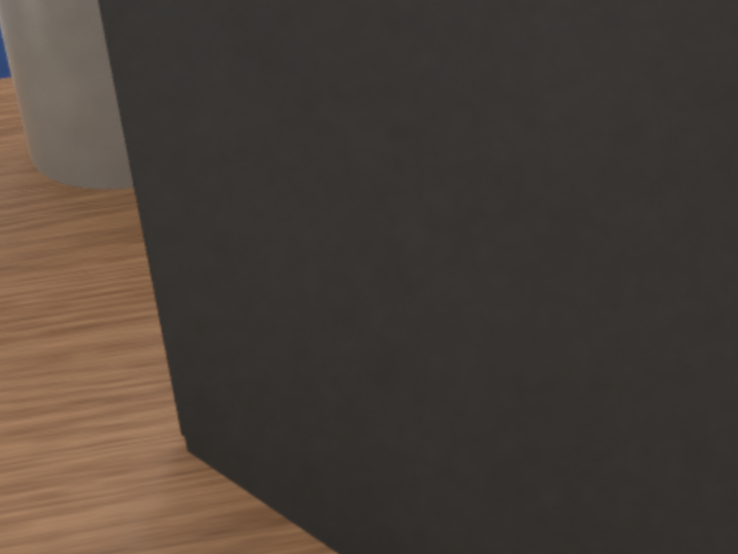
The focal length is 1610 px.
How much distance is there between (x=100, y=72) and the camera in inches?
23.29

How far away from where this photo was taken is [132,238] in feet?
1.920

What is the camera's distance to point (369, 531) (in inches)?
16.40

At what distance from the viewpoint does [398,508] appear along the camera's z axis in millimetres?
401

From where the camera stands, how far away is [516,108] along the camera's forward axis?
0.992 feet

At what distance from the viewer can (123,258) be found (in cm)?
57.4
